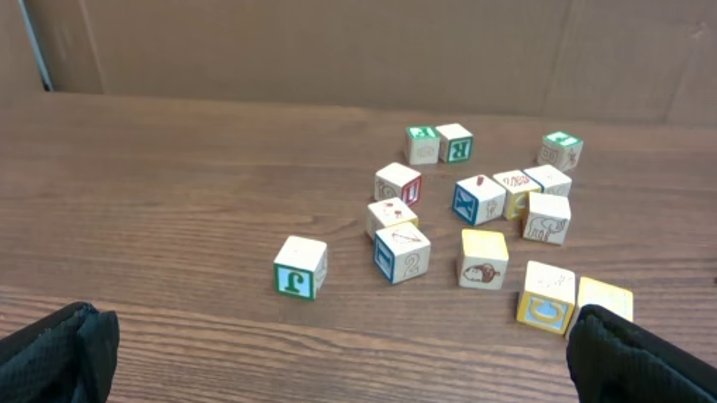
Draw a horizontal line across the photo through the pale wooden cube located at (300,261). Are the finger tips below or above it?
below
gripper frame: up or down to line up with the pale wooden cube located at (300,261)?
down
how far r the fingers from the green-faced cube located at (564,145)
43.7 cm
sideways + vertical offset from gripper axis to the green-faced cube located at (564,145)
right: 23.9 cm and down: 10.8 cm
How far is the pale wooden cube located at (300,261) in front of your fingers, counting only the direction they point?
18.4 cm
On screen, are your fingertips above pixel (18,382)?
yes
